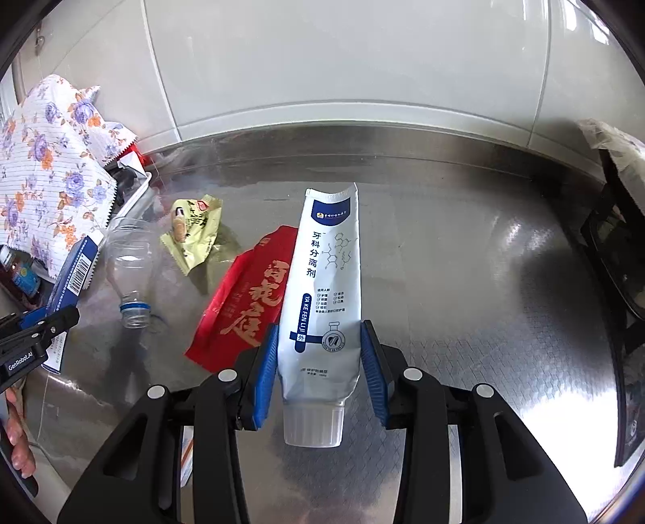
Checking: how far is the white soft plastic tube at (322, 298) from pixel (399, 146)? 28.4 cm.
Compute the depth of the white soft plastic tube at (322, 298) in camera coordinates. 13.2 cm.
What's the distance from my viewpoint to pixel (275, 98)? 28.5 cm.
What distance is pixel (146, 99) from the camera at? 26.5 cm.
